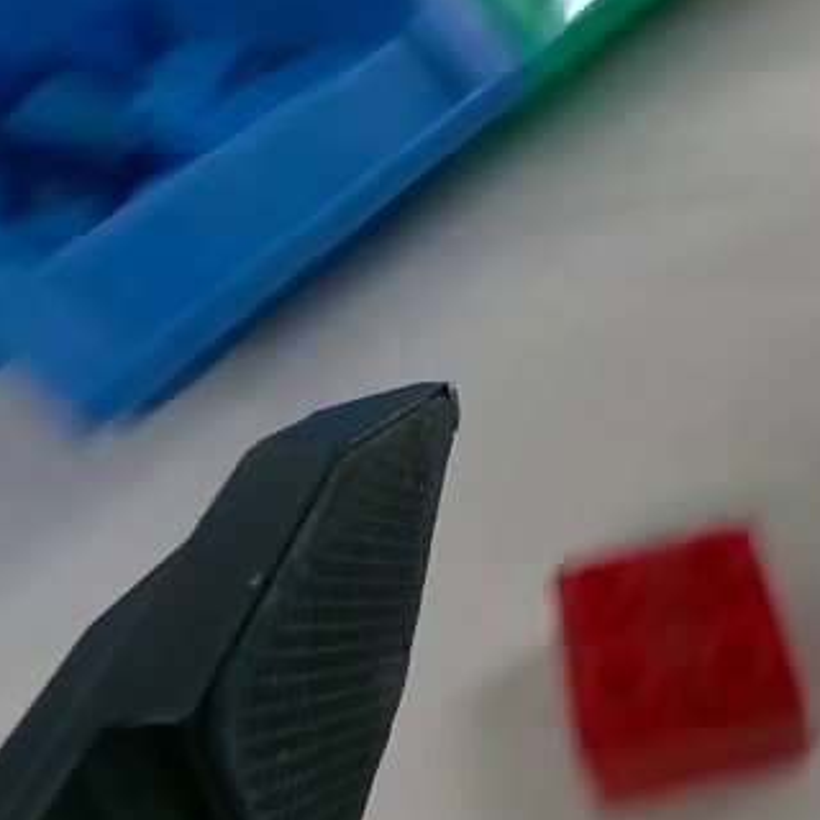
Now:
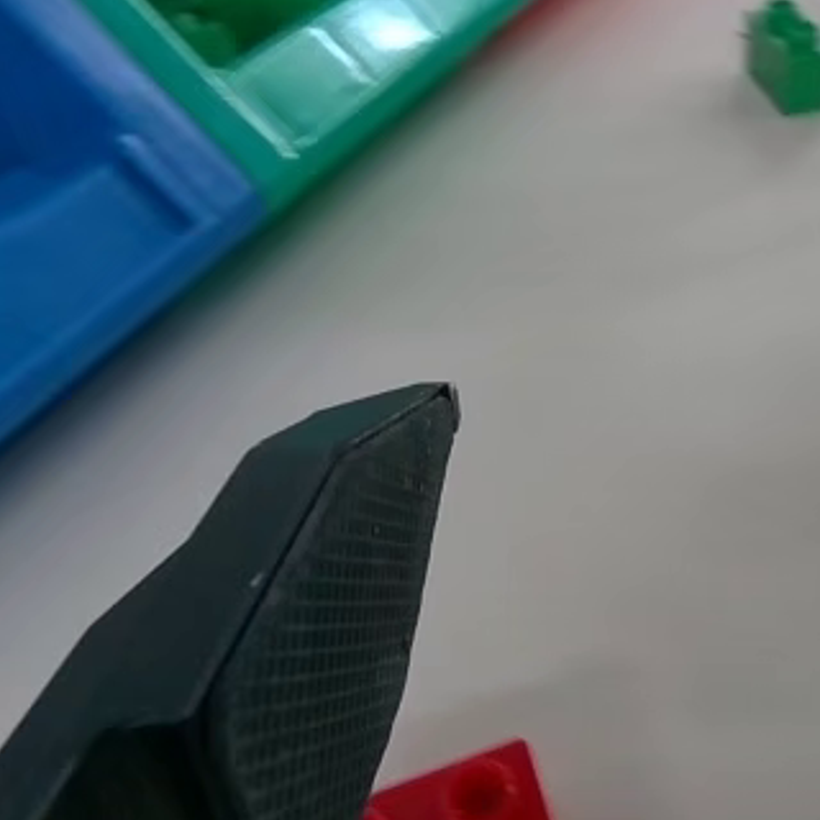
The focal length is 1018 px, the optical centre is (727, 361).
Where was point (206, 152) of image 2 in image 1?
[478, 33]
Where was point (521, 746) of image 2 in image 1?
[742, 532]
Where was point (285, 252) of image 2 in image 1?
[535, 135]
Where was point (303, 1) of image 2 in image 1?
out of view
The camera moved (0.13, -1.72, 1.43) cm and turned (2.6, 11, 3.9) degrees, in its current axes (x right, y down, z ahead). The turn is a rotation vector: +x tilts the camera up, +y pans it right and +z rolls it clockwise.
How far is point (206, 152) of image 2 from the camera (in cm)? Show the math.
Match in image 1: (478, 33)
Lens distortion: small
With the camera's turn undone = (478, 33) rotated by (-2.6, -11, -3.9) degrees = (241, 88)
Parallax in y = 88 - 152 = -64 px
Pixels from centre = 88 - 361 = -273 px
Depth = (focal length · move down - pixels from centre · move ahead) / parallax = (1018 · (-1.72) - (-273) · 1.43) / (-64) = (-1750.96 - (-390.39)) / (-64) = -1360.57 / (-64) = 21.3 cm
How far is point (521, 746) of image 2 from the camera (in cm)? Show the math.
Match in image 1: (742, 532)
Lens distortion: small
With the camera's turn undone = (742, 532) rotated by (-2.6, -11, -3.9) degrees = (558, 588)
Parallax in y = 588 - 746 = -158 px
Pixels from centre = 588 - 361 = 227 px
Depth = (focal length · move down - pixels from centre · move ahead) / parallax = (1018 · (-1.72) - 227 · 1.43) / (-158) = (-1750.96 - 324.61) / (-158) = -2075.57 / (-158) = 13.1 cm
